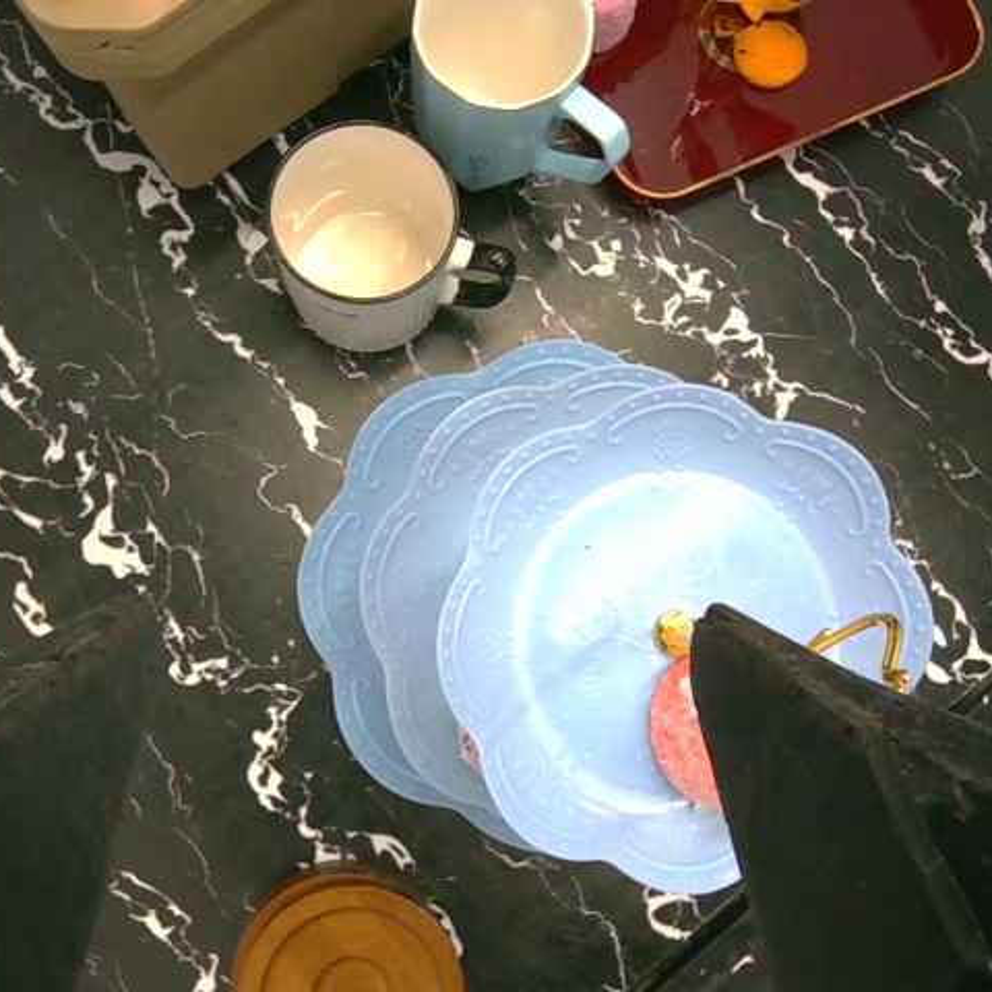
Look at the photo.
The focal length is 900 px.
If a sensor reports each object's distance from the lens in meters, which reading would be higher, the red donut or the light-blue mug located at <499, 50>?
The light-blue mug
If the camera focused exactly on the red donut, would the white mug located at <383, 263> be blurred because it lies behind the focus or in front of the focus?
Behind the focus
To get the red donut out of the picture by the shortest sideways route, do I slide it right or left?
Right
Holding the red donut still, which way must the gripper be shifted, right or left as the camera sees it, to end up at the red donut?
Right
